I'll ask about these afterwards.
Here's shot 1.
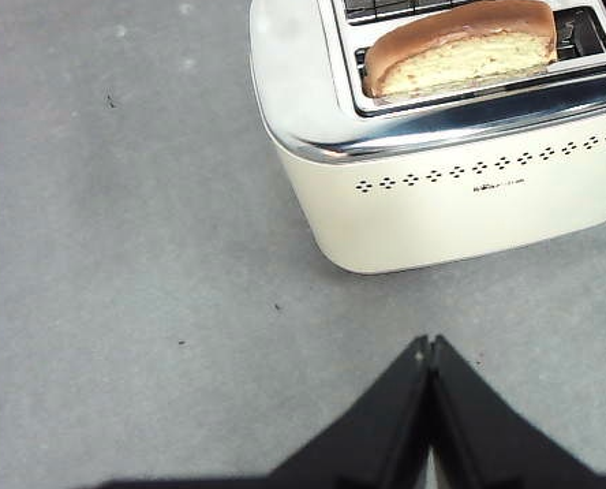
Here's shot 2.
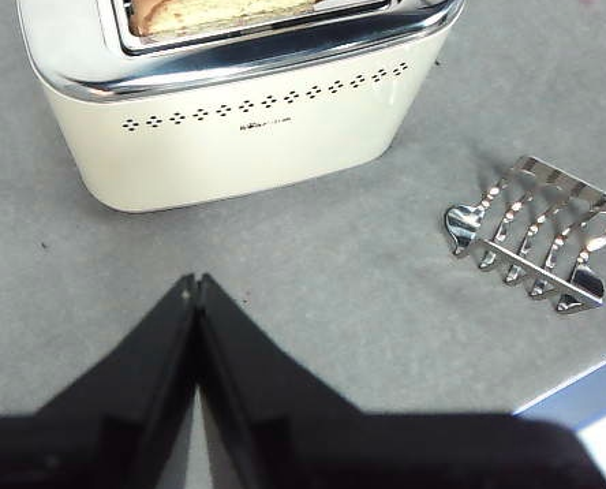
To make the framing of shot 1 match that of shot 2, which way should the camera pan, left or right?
right
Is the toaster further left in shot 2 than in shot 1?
yes
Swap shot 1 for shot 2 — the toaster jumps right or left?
left
